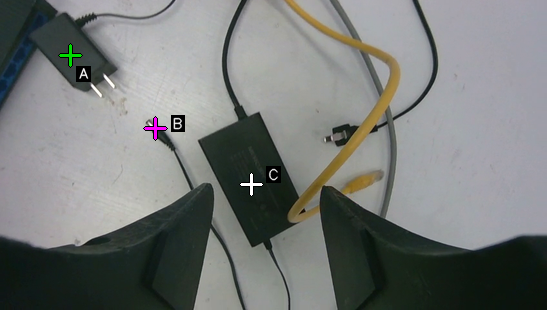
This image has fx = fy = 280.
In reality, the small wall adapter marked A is 3.4 cm wide.
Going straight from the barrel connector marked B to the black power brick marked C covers 10.2 cm.
